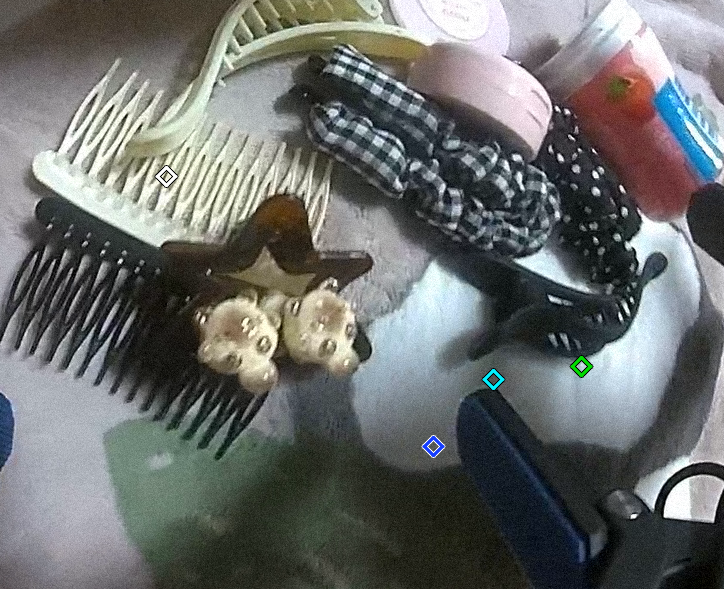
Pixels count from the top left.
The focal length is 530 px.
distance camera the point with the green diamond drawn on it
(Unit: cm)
19.7 centimetres
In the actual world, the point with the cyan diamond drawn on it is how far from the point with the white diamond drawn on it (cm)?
12.7 centimetres
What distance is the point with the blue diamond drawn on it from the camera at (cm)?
17.4 centimetres
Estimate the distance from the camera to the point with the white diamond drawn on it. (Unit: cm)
14.4 centimetres
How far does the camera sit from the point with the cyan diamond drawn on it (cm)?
18.3 centimetres
